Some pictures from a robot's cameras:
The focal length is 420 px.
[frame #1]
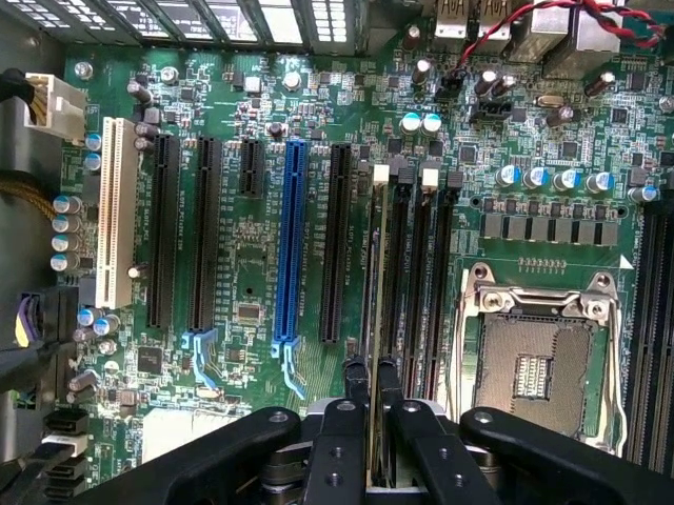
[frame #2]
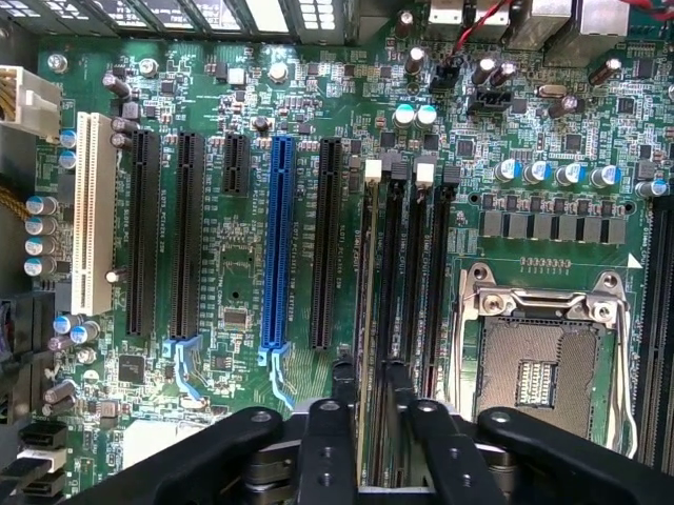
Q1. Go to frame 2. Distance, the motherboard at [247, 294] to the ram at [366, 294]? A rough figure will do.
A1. A straight line from the motherboard at [247, 294] to the ram at [366, 294] would be 5 cm long.

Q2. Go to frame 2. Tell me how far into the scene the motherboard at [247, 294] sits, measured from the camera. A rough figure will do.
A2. Relative to the camera, the motherboard at [247, 294] sits at a depth of 19 cm.

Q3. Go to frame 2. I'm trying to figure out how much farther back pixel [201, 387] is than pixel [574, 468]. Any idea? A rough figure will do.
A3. Pixel [201, 387] is farther from the camera than pixel [574, 468] by 11 cm.

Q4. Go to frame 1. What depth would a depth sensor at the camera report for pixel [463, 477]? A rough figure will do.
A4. Pixel [463, 477] appears at a camera distance of 8 cm.

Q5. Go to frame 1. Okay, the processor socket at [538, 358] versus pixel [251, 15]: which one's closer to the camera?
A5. Looking at the processor socket at [538, 358] and pixel [251, 15], what sits nearer the lens is pixel [251, 15].

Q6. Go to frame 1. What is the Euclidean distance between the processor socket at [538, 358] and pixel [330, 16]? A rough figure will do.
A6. Taking depth into account, the processor socket at [538, 358] and pixel [330, 16] are 17 cm apart.

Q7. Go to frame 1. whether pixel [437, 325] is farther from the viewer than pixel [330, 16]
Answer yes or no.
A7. Yes

